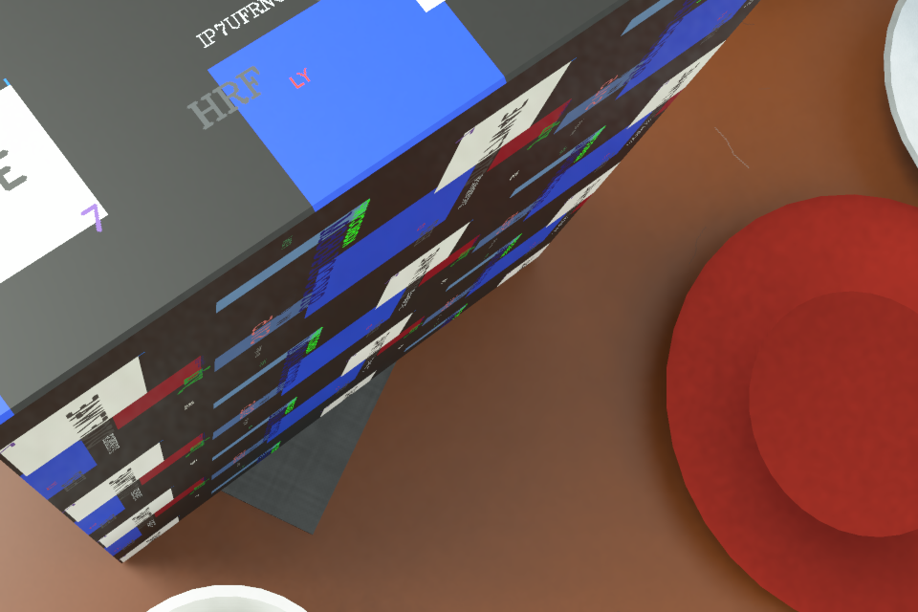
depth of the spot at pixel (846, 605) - 0.47 m.
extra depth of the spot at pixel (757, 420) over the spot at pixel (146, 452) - 0.23 m.
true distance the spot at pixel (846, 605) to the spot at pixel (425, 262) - 0.26 m.
